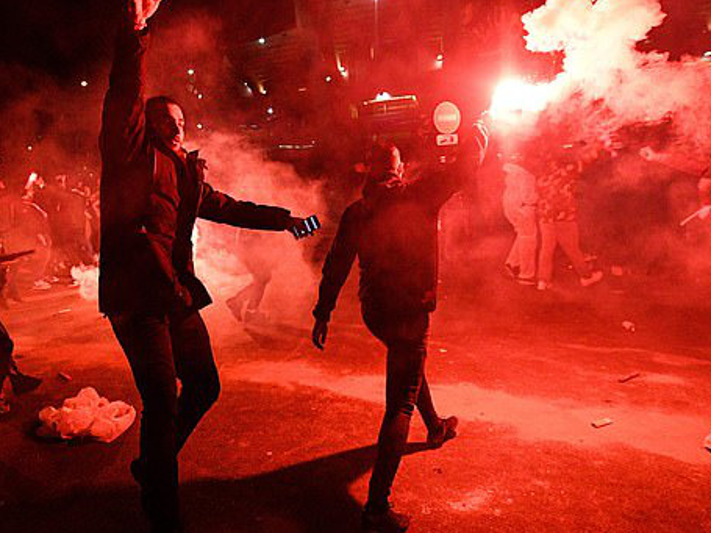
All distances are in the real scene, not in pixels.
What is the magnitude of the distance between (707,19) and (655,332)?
399 inches

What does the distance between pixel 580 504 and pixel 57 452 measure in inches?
141

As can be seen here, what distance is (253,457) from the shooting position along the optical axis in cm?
369

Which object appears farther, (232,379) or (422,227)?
(232,379)

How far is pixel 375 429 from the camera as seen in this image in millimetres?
4196

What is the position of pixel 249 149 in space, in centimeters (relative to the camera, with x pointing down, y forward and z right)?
(-253, 1108, -231)

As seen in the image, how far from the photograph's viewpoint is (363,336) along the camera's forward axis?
23.1ft

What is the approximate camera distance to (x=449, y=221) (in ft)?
46.4

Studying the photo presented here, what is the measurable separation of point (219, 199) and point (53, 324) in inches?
249

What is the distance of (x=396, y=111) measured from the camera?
19099 mm

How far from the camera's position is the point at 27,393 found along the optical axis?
16.2ft

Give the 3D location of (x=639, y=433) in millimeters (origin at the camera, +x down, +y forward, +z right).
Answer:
(1269, 4127, 2147)

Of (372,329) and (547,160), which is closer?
(372,329)

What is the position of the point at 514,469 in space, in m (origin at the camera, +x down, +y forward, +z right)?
(1.35, 3.54, 1.05)

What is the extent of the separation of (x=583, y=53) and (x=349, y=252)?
15.8ft

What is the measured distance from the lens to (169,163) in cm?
262

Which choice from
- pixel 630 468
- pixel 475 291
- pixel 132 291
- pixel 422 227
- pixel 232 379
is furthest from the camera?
pixel 475 291

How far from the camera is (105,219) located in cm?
244

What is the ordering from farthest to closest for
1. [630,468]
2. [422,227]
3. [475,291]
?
[475,291] → [630,468] → [422,227]

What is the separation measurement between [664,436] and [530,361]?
1882 millimetres

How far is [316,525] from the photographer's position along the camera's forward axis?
2890 millimetres

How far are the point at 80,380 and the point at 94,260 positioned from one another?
856 centimetres

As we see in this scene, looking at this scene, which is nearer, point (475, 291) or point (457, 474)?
point (457, 474)
